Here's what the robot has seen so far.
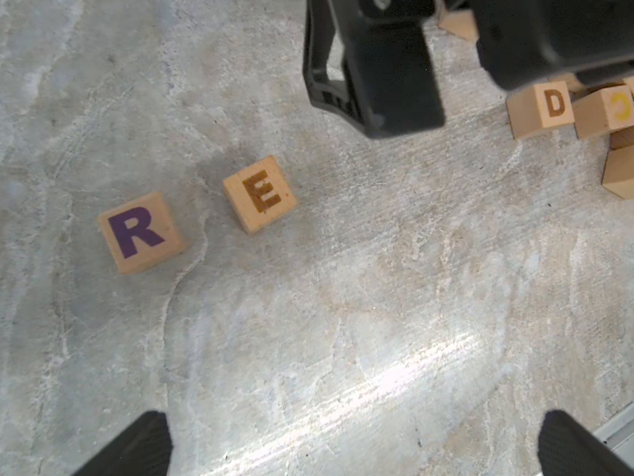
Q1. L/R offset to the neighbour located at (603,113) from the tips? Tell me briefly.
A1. 185 mm right, more or less.

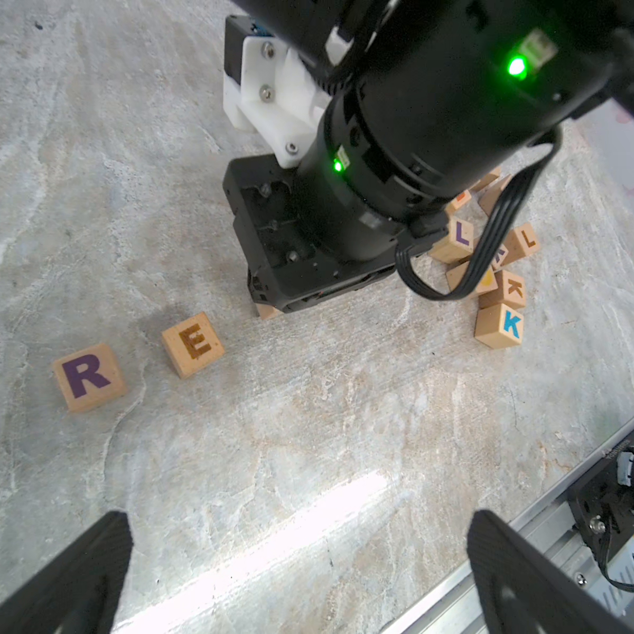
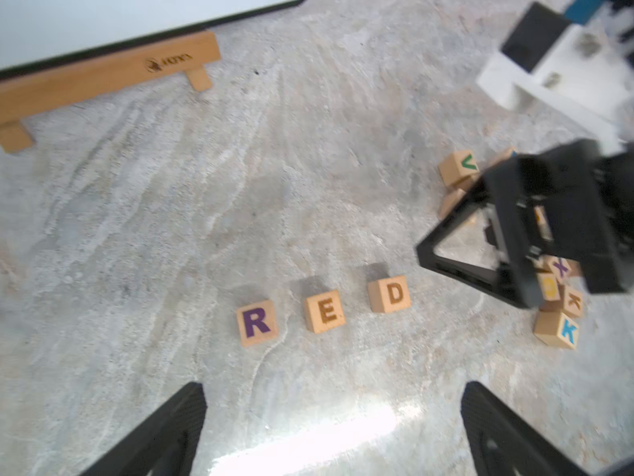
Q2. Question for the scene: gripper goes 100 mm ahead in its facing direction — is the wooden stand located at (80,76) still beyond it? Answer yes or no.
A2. yes

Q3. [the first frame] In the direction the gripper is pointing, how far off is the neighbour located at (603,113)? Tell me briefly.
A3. The neighbour located at (603,113): 226 mm.

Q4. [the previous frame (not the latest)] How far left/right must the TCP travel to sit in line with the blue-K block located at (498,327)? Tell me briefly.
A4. 186 mm right or so.

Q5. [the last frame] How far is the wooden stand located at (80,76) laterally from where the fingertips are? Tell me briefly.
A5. Around 184 mm left.

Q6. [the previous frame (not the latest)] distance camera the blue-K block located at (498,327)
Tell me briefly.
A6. Close to 334 mm.

